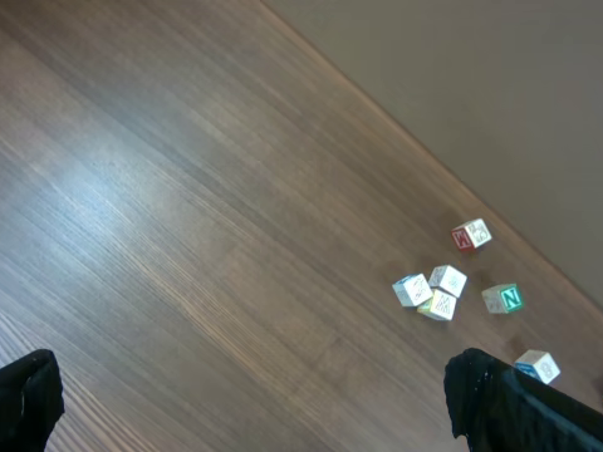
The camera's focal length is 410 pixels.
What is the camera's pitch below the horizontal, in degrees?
68
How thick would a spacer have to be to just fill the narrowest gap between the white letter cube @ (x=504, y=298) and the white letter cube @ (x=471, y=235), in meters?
0.05
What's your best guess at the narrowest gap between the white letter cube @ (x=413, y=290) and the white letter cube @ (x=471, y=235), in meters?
0.08
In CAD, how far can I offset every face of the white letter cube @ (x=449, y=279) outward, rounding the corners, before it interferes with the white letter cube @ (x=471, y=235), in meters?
0.04
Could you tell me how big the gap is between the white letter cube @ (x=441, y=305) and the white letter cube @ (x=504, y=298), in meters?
0.07
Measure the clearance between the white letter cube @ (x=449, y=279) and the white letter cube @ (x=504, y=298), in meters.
0.05
